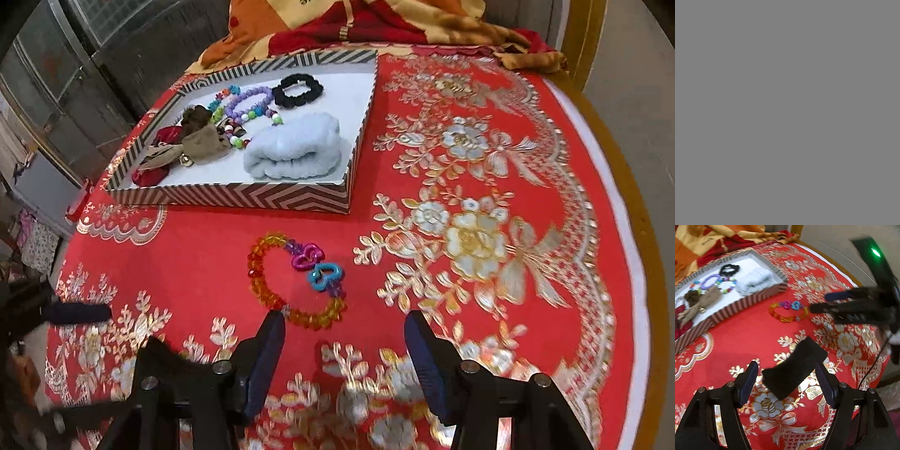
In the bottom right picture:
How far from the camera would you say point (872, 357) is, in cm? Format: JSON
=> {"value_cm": 21.8}
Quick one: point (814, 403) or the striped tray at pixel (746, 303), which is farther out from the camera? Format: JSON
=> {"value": "striped tray at pixel (746, 303)"}
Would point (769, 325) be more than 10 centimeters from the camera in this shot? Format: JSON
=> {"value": true}
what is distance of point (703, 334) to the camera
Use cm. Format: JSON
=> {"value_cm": 17.3}
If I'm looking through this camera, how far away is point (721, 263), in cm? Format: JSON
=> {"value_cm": 23.7}
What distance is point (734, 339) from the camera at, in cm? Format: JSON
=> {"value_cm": 18.2}
